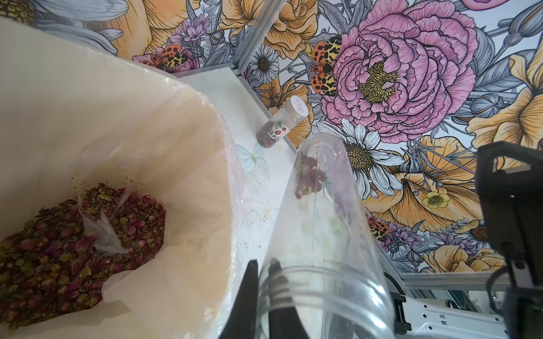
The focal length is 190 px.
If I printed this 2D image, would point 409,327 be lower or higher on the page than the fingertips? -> lower
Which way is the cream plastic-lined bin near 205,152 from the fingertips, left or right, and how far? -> 63mm to the left
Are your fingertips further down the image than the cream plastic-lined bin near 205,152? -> yes
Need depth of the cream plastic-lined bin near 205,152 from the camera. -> 197mm
